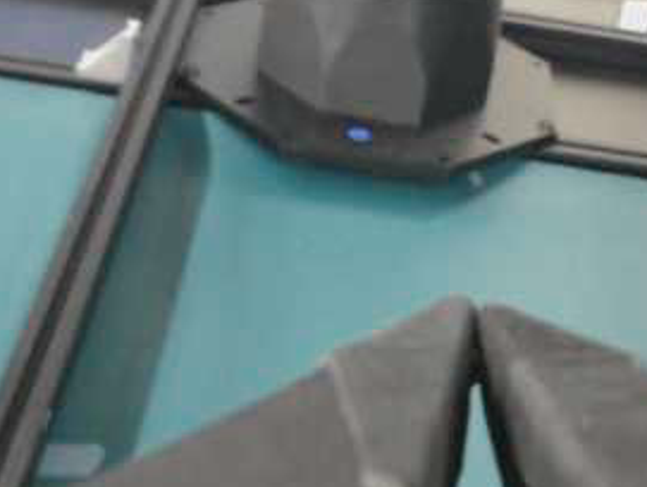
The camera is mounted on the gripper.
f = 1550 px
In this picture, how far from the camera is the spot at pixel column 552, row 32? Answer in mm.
953

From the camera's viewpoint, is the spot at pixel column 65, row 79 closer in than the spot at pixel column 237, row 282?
No

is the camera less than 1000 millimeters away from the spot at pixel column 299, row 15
Yes

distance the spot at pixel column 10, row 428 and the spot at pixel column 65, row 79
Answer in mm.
329

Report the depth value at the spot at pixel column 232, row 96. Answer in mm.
804

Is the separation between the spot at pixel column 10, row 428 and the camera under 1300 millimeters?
Yes

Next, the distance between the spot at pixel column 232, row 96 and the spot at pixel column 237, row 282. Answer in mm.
147

